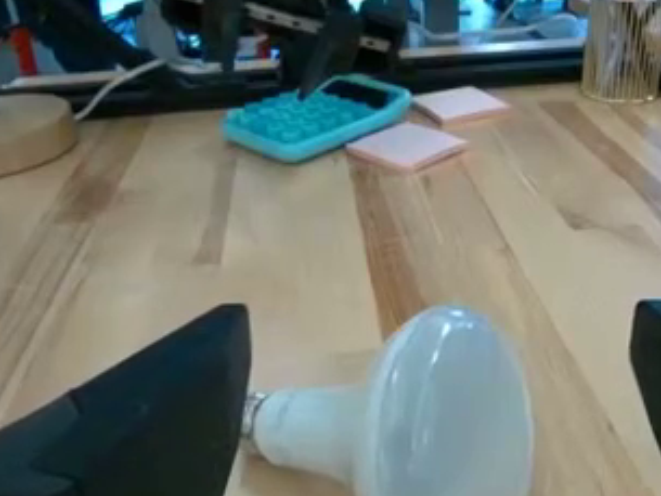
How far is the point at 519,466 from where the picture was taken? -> approximately 25.1 cm
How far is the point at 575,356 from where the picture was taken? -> approximately 36.0 cm
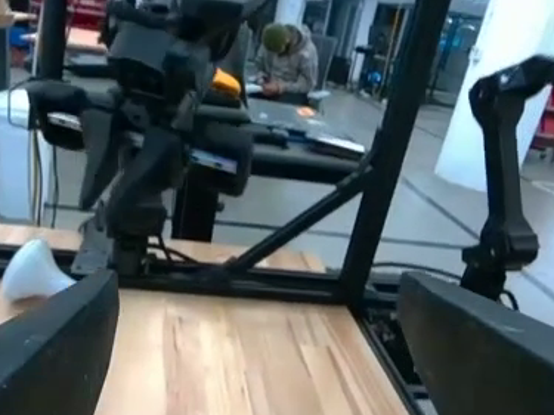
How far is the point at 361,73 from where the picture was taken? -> approximately 473.0 cm
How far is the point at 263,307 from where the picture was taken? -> approximately 75.1 cm
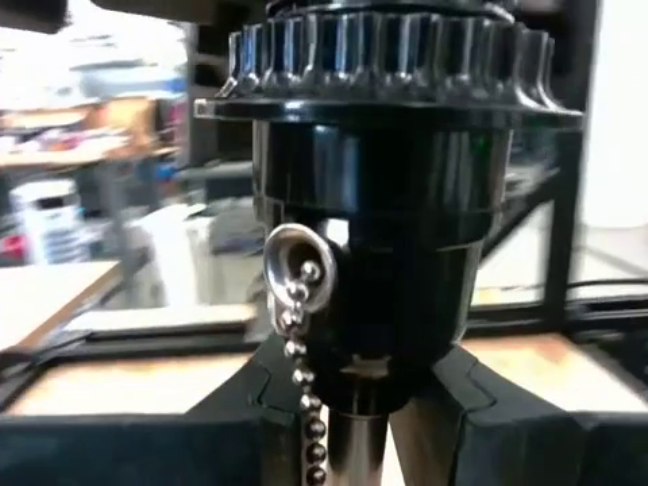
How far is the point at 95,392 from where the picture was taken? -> approximately 54.1 cm
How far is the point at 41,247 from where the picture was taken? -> approximately 151.4 cm
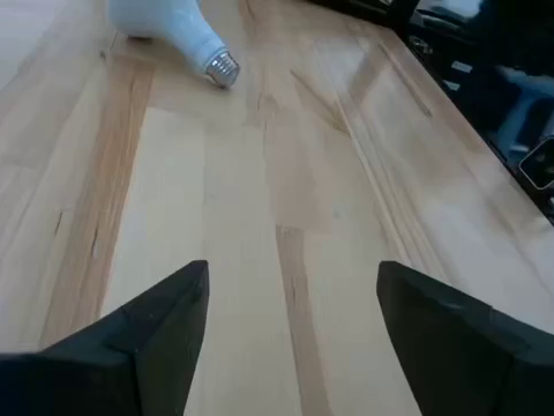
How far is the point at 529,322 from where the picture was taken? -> approximately 27.1 cm
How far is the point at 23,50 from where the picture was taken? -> approximately 28.1 cm
